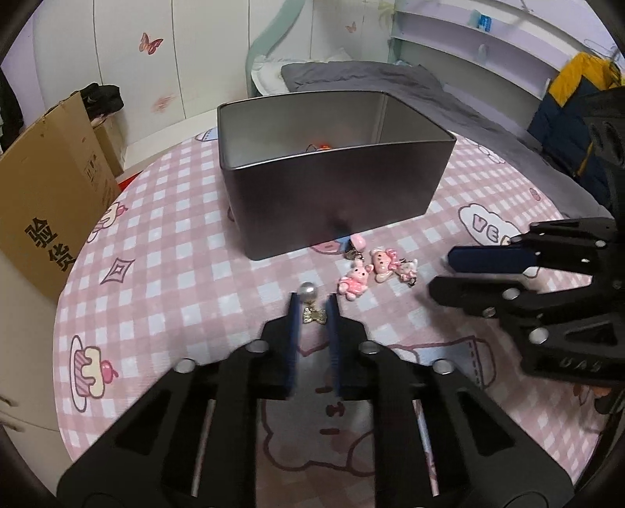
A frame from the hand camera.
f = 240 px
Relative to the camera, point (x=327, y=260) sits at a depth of 145 millimetres.
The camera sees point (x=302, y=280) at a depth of 136 millimetres.
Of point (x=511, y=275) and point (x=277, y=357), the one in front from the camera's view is point (x=277, y=357).
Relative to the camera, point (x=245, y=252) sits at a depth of 146 millimetres.
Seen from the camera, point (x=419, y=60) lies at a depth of 1281 millimetres.
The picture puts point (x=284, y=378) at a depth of 66 millimetres.
